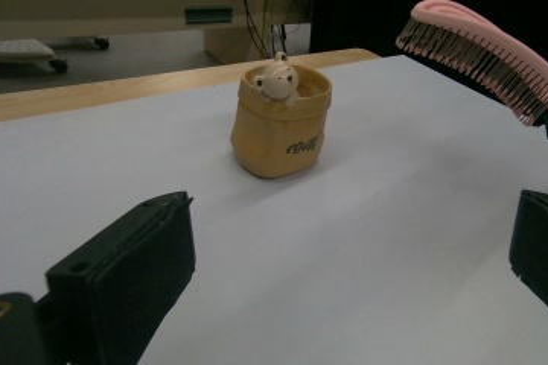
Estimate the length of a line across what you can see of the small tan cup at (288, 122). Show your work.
True size ≈ 7.5 cm
Edges: (236, 114), (323, 128)
Size in the image = sqrt((323 - 236)^2 + (128 - 114)^2) = 88 px
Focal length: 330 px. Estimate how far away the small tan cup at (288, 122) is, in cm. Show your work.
Distance from the camera = focal length * true size / size in the image = 330 * 7.5 / 88 = 28.1 cm
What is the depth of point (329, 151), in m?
0.347
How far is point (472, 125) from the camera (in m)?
0.454
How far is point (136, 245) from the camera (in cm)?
6.6
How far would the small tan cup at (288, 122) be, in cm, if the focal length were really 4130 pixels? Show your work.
Distance from the camera = focal length * true size / size in the image = 4130 * 7.5 / 88 = 352.0 cm
